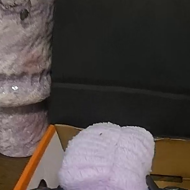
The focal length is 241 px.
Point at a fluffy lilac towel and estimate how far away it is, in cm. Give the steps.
Pixel: (106, 172)
Endpoints: (58, 181), (146, 183)
Size in the image = √((146 − 58)² + (183 − 181)²) = 88 px
Physical size ≈ 4.5 cm
Depth = focal length × physical size / size in the image = 241 × 4.5 / 88 = 12.3 cm
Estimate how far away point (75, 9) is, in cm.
26.3
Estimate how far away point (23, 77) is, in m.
0.292
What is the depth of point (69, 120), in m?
0.322
